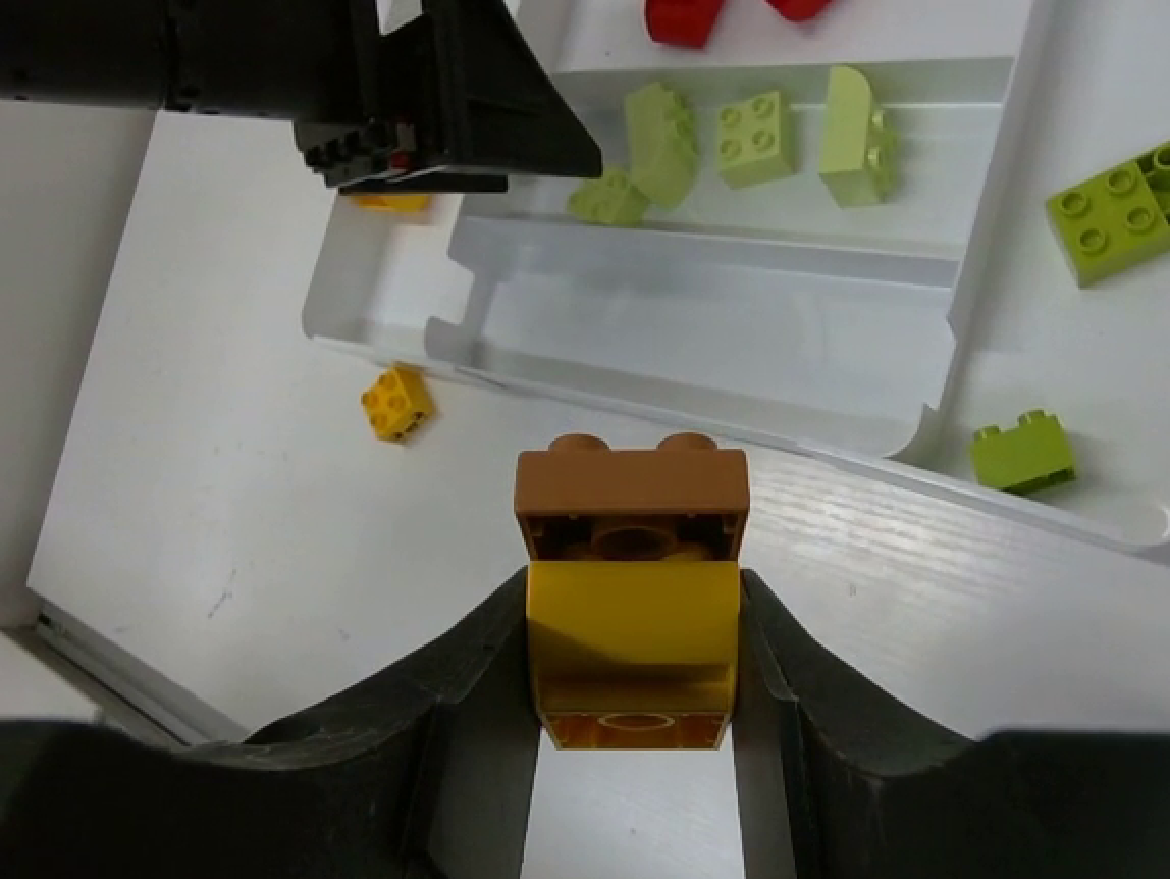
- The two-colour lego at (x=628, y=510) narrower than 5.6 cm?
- Yes
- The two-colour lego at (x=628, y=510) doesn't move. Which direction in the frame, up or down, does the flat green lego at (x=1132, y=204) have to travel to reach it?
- Down
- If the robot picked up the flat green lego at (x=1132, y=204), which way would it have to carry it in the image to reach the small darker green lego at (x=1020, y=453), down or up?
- Down
